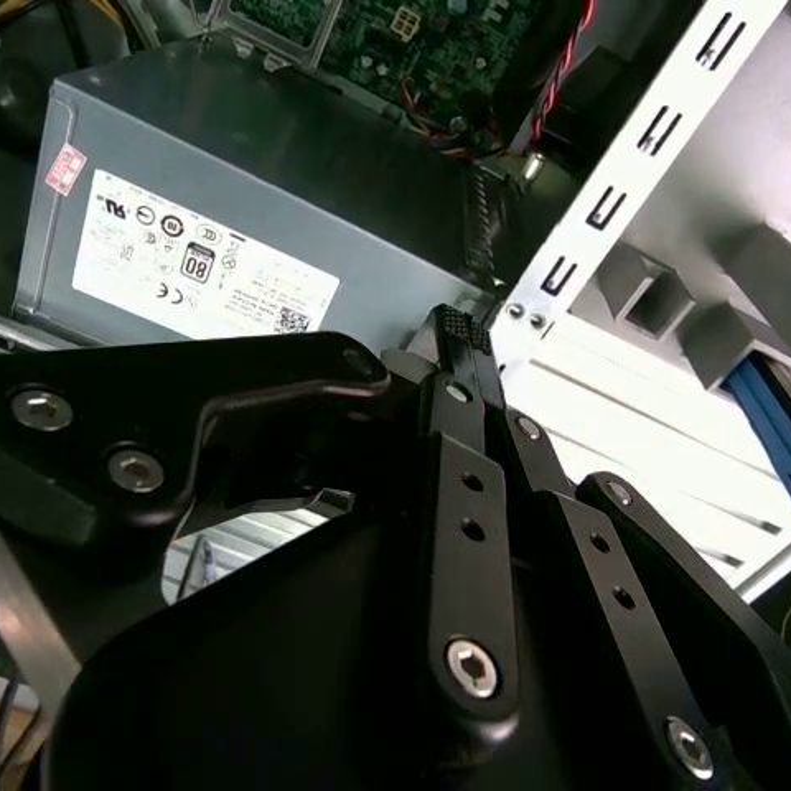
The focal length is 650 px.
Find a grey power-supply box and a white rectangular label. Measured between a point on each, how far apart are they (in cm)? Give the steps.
Grey power-supply box: pixel (218, 198), depth ≈ 19.1 cm
White rectangular label: pixel (155, 259), depth ≈ 20.2 cm
Difference in the image plane ≈ 2.8 cm
Depth difference = 20.2 - 19.1 = 1.1 cm
Distance = √(difference in the image plane² + depth difference²) = √(2.8² + 1.1²) = 3.0 cm
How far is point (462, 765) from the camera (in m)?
0.060
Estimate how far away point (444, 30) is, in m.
0.284
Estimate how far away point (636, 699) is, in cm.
6.7
